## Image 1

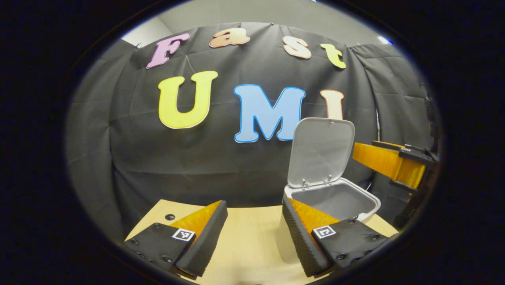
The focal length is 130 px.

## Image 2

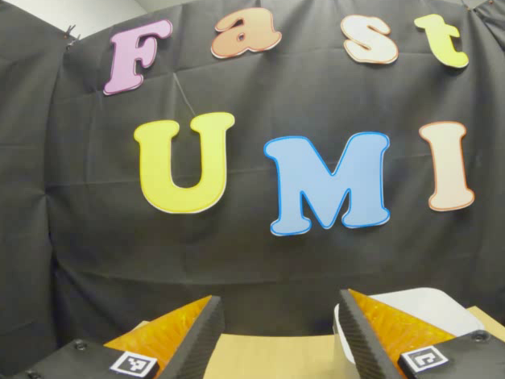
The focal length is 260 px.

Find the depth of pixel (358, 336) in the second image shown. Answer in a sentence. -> Pixel (358, 336) in the second image shown sits about 91 millimeters away.
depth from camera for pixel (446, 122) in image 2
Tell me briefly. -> Somewhere near 686 millimeters.
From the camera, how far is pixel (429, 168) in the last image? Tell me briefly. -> Around 714 millimeters.
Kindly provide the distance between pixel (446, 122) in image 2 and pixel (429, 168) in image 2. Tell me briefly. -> Around 207 millimeters.
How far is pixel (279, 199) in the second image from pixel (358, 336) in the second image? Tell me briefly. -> Roughly 682 millimeters.
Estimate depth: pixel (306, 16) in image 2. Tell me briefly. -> Roughly 796 millimeters from the viewpoint.
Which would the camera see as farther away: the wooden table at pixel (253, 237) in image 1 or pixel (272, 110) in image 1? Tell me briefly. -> Farther: pixel (272, 110) in image 1
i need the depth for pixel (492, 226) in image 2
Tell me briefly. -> Approximately 603 millimeters.
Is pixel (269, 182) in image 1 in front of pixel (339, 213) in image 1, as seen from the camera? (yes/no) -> no
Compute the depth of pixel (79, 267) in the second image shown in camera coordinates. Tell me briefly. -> Roughly 856 millimeters from the viewpoint.
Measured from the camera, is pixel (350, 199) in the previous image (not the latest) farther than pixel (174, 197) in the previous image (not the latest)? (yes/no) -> no
